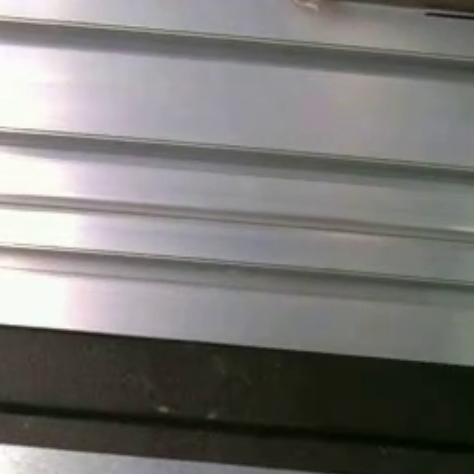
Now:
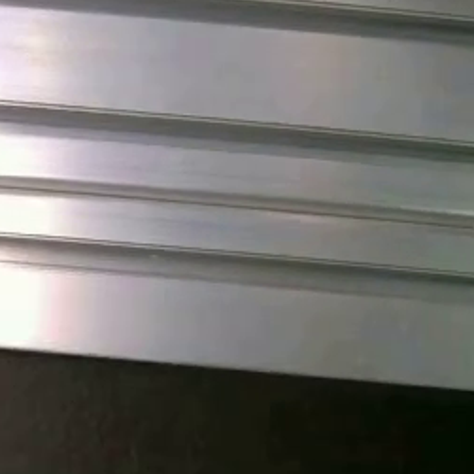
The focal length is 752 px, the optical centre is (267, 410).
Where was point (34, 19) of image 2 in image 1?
[125, 64]
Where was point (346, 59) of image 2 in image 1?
[397, 98]
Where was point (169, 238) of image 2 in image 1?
[243, 255]
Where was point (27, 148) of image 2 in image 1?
[119, 176]
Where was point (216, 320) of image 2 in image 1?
[285, 326]
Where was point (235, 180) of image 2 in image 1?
[301, 204]
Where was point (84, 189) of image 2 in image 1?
[168, 212]
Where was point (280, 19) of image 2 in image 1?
[339, 64]
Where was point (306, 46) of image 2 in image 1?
[363, 87]
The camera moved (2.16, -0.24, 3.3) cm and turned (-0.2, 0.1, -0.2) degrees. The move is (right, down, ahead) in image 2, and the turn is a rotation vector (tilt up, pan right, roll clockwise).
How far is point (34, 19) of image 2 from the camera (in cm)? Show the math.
Same point in image 1: (125, 64)
Lens distortion: too large to triangulate
Depth by eye ≈ 22.6 cm
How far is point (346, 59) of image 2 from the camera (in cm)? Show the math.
Same point in image 1: (397, 98)
Lens distortion: small
Without the rotation = (397, 98) rotated by (0.2, -0.1, 0.2) degrees = (397, 95)
Parallax in x = 397 - 346 = 51 px
Pixels from centre = 397 - 267 = 130 px
Depth = (focal length × move right - pixels from centre × move ahead) / parallax = (752 × 2.16 - 130 × 3.3) / 51 = (1624.32 - 429) / 51 = 1195.32 / 51 = 23.4 cm
